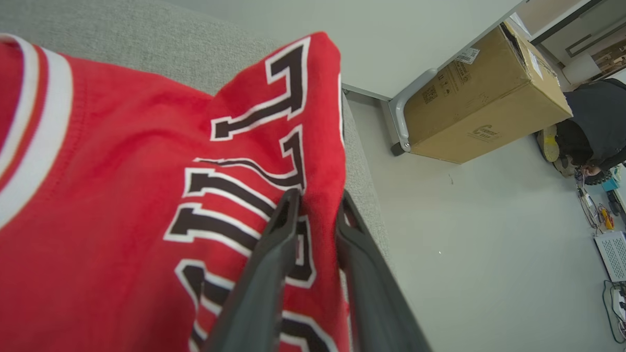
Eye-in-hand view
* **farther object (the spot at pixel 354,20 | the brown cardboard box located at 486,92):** the brown cardboard box located at 486,92
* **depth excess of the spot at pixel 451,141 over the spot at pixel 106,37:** 73.5 cm
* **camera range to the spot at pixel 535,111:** 74.4 cm
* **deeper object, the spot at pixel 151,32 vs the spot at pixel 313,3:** the spot at pixel 313,3
